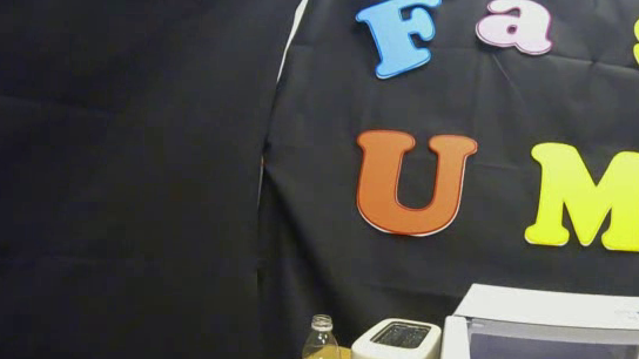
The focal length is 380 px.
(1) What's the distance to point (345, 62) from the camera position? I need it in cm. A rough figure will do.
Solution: 103 cm
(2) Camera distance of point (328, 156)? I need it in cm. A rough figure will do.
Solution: 97 cm
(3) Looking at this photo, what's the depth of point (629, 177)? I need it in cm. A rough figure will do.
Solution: 68 cm
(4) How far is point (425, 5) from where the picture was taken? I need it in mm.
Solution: 1004 mm
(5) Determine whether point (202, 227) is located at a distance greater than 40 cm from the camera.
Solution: yes
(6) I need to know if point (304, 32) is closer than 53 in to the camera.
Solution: yes
